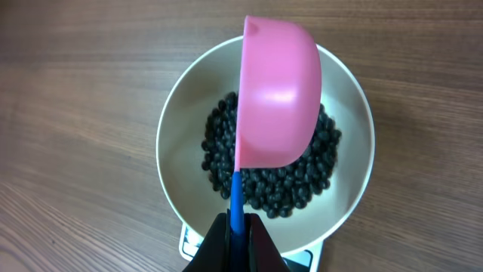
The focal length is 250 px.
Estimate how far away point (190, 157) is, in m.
0.24
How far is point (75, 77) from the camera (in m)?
0.42
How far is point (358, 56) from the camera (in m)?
0.26
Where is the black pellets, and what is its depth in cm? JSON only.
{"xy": [290, 188], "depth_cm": 22.0}
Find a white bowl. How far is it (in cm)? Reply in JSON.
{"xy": [173, 124], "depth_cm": 22.3}
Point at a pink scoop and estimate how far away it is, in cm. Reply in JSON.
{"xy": [278, 98], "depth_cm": 10.0}
